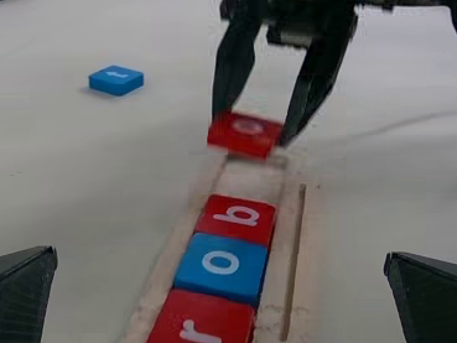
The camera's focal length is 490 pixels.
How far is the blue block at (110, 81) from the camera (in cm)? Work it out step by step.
Real size ~ 4.0 cm
Edge pixels: (88, 81), (143, 81)
Size in pixels = 143 - 88 = 55 px
Distance = focal length * real size / size in pixels = 490 * 4.0 / 55 = 35.6 cm
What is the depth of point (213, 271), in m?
0.180
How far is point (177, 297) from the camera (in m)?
0.169
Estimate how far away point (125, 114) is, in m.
0.318
